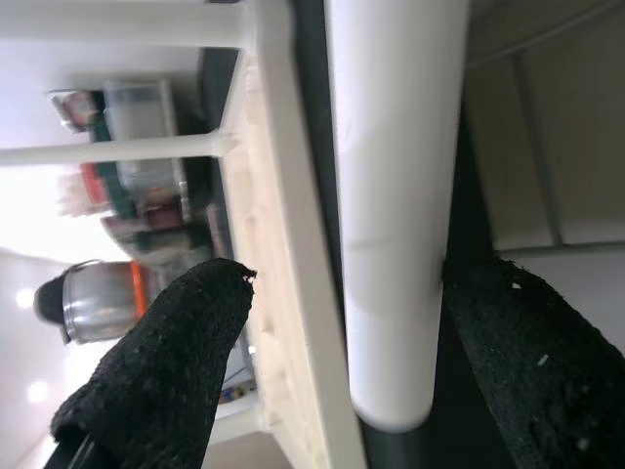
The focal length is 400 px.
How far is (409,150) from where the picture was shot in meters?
0.086

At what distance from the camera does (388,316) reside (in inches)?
4.11

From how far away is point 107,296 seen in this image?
104.1 centimetres

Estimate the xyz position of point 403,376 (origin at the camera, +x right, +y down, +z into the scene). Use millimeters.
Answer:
(25, 41, 113)

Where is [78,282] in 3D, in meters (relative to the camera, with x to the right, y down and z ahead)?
(-0.627, 0.134, 1.041)

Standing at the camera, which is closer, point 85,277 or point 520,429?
point 520,429

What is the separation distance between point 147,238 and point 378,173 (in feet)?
3.681

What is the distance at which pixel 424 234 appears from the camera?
0.094 meters

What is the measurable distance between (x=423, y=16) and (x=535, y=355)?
6.5 cm

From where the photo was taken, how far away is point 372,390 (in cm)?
11.9

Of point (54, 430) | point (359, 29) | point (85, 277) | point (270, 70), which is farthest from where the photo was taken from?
point (85, 277)

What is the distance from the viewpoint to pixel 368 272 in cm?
10.1

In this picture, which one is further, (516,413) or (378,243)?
(378,243)

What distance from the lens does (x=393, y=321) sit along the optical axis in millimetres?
105

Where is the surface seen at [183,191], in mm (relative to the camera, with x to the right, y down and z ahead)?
(-303, -92, 905)

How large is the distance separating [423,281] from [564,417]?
4.4 cm

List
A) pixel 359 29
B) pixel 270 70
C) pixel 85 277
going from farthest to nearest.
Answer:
1. pixel 85 277
2. pixel 270 70
3. pixel 359 29

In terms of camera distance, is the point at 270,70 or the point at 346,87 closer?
the point at 346,87

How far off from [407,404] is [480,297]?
52mm

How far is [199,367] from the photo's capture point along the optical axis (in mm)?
69

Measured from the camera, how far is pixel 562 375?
0.060 metres

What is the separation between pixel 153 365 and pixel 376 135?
0.203 ft

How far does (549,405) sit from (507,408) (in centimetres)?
1.0
